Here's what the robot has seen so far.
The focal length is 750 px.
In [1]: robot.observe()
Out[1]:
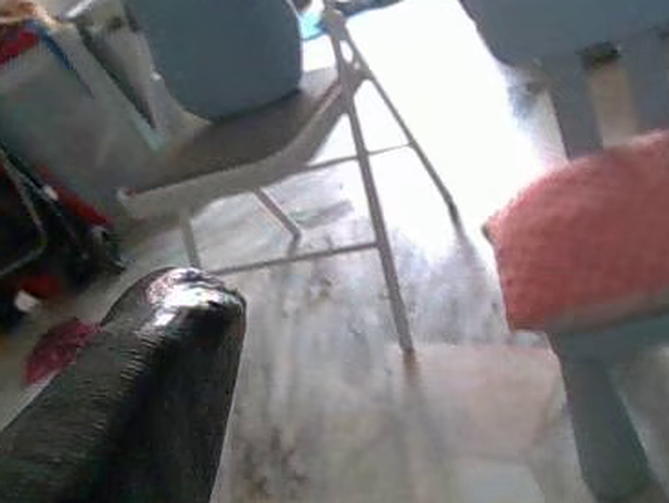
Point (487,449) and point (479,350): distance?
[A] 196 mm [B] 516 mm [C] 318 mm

A

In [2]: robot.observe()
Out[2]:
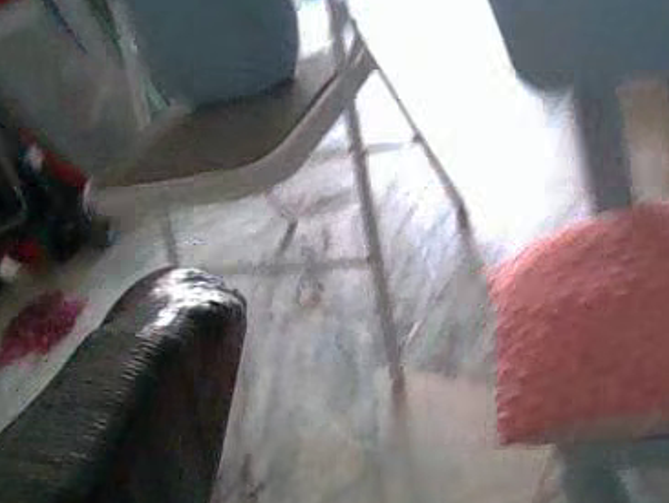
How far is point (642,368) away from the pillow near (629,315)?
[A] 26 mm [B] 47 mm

B

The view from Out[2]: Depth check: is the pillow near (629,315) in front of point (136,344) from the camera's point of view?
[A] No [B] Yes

A

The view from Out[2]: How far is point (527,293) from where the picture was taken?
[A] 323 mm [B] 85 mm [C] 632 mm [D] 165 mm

C

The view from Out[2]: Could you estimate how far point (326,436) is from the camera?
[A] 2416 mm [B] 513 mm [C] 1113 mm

C

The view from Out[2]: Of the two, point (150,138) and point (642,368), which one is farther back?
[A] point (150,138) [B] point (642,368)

A

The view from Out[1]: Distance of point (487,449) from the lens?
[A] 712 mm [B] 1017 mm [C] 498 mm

B

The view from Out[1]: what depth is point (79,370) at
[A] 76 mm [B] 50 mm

A

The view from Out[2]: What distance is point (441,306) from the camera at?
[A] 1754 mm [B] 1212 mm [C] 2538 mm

B

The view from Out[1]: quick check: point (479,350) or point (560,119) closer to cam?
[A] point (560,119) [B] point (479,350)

A

